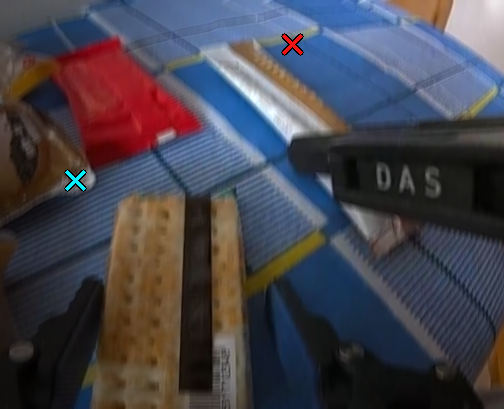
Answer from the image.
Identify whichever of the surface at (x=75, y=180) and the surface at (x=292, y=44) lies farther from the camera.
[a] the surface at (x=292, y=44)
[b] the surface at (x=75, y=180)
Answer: a
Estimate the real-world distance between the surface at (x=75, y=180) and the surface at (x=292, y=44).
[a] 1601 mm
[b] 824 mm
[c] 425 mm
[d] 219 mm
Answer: d
